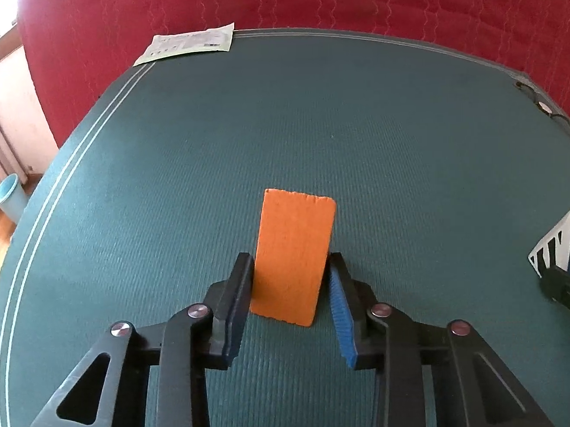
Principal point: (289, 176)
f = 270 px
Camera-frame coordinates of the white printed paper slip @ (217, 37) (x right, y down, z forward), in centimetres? (-11.0, -22.3, 33.4)
